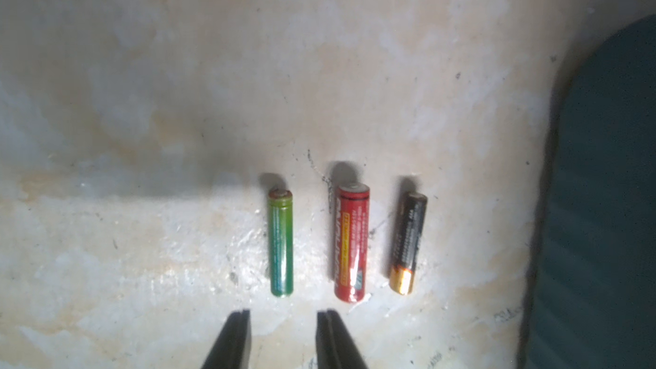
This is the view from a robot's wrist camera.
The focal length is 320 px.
Question: How much more must the gripper move forward for its fingers to be level with the green battery located at column 279, row 196 in inches? Just the number.
Answer: 1.7

Question: Project the fingertip-to-red battery located at column 351, row 215 vector onto the approach axis: how long is it in inches? Just the number.
Answer: 1.6

Question: Give me the in-plane correction for aiming the gripper at the red battery located at column 351, row 215. I need it in inches. Just the number. Positive means left and down.
Answer: [-0.9, -0.3]

